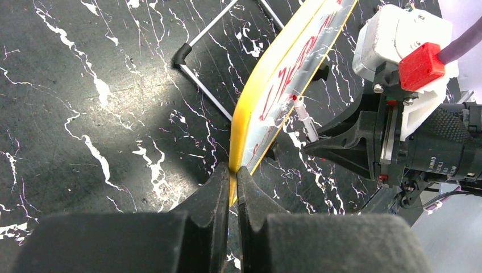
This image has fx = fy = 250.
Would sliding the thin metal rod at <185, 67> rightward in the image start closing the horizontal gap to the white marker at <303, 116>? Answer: yes
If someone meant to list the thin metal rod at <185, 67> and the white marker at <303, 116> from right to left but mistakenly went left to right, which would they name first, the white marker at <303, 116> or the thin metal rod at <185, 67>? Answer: the thin metal rod
